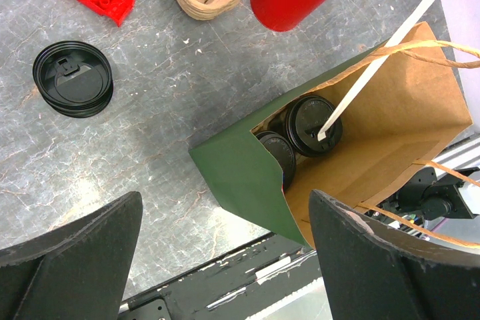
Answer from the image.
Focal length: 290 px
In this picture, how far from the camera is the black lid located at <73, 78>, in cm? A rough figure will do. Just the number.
38
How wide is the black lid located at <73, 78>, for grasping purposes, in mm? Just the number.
92
